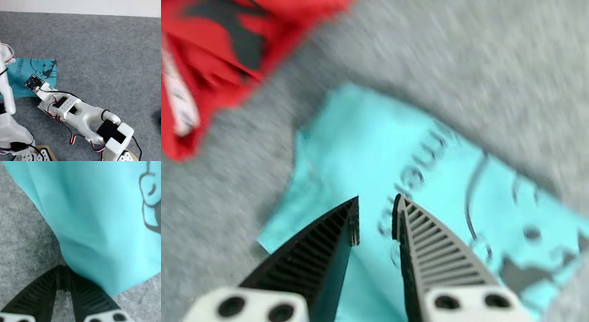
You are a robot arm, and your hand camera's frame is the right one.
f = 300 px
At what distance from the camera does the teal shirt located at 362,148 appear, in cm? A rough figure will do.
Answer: 18
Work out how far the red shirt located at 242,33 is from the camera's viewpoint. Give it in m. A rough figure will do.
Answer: 0.15
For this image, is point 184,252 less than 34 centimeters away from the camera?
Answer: Yes
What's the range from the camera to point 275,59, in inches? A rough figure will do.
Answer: 7
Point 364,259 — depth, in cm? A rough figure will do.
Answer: 19
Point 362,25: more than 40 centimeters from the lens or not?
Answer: No
